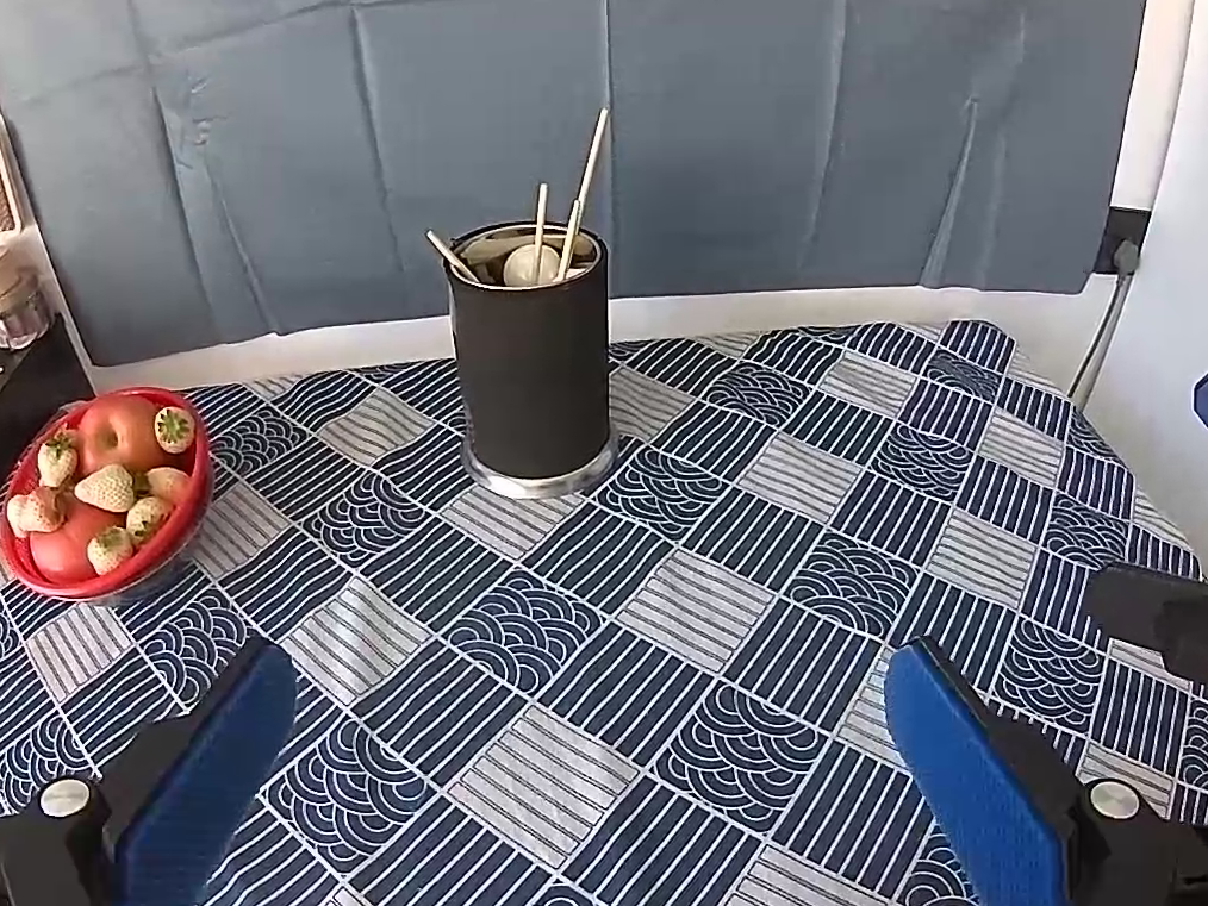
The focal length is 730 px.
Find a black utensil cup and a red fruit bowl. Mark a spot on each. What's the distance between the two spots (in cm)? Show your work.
Black utensil cup: pixel (531, 348), depth ≈ 44.9 cm
Red fruit bowl: pixel (187, 514), depth ≈ 42.0 cm
Difference in the image plane ≈ 24.6 cm
Depth difference = 44.9 - 42.0 = 2.9 cm
Total distance = sqrt(difference in the image plane^2 + depth difference^2) = sqrt(24.6^2 + 2.9^2) = 24.8 cm
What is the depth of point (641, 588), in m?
0.45
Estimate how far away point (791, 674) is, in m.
0.40
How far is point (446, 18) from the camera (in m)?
0.52
